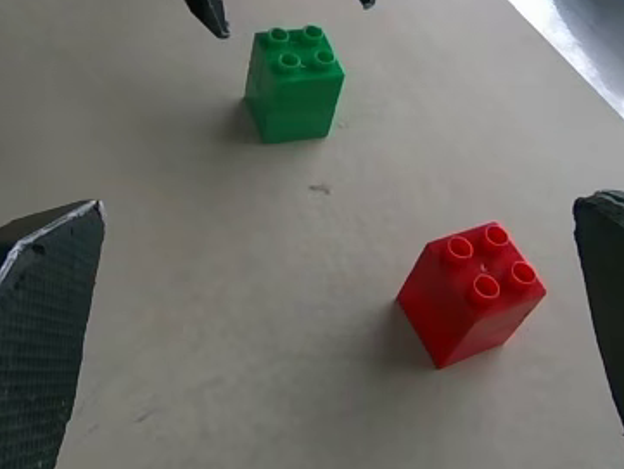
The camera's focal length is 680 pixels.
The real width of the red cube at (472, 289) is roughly 45 millimeters.
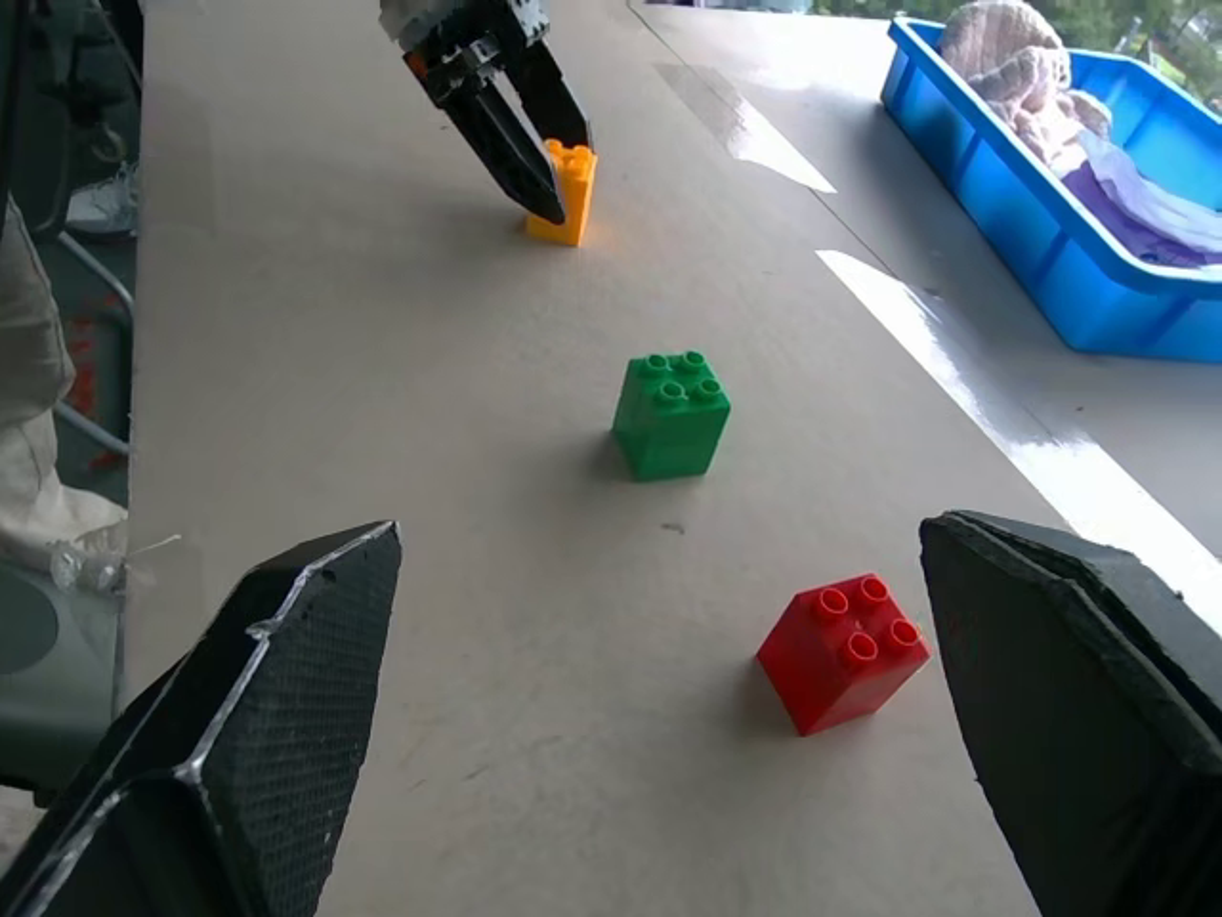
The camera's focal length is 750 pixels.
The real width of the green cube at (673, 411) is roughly 46 millimeters.
